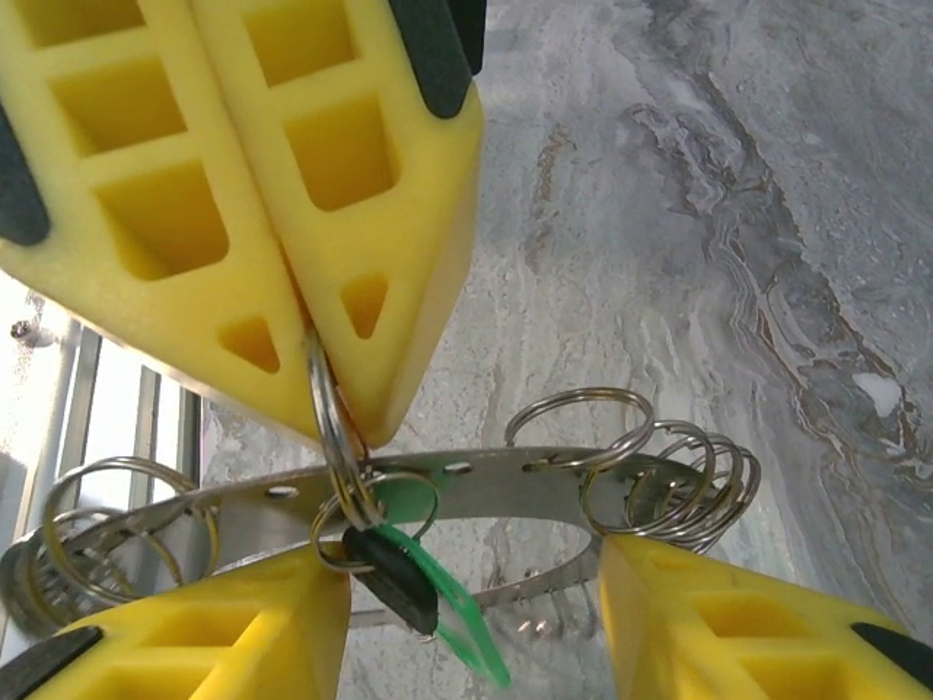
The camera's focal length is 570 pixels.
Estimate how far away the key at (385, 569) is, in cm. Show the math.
True span: about 1.8 cm
Opposite edges: (345, 532), (438, 618)
Span in the image = sqrt((438 - 345)^2 + (618 - 532)^2) = 127 px
Distance = focal length * true span / span in the image = 570 * 1.8 / 127 = 8.1 cm
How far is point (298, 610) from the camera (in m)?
0.070
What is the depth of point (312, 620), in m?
0.074
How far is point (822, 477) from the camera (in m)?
0.226
